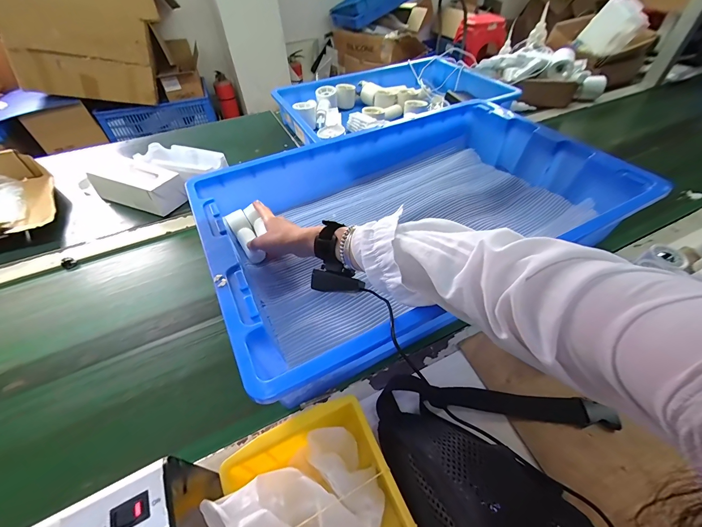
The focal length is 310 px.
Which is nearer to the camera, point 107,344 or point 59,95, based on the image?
point 107,344

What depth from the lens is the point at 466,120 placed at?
2.237 ft

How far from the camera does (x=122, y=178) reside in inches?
23.58

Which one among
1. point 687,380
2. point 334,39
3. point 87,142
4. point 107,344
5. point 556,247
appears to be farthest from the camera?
point 334,39

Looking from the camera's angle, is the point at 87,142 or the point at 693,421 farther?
the point at 87,142

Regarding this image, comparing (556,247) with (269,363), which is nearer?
(556,247)

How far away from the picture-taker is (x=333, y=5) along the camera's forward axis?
206.3 centimetres

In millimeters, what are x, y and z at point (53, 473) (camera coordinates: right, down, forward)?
(-323, 227, 334)

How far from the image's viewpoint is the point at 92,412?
1.217 feet

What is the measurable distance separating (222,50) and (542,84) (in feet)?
6.286

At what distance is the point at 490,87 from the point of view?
826mm

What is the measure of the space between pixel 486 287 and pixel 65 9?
7.241ft

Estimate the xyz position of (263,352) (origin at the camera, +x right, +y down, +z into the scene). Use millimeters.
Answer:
(-99, 99, 346)

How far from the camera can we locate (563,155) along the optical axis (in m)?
0.558

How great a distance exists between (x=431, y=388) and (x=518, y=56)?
957mm

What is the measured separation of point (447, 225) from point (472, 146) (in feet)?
1.491

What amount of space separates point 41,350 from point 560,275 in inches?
24.46

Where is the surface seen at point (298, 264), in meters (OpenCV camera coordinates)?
(-0.086, 0.001, 0.505)

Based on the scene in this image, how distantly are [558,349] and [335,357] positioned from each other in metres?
0.182

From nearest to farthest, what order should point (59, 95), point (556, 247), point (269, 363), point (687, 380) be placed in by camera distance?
point (687, 380) < point (556, 247) < point (269, 363) < point (59, 95)

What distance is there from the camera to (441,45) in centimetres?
205.1

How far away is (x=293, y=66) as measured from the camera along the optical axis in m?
2.269

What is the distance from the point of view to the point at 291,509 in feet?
0.832
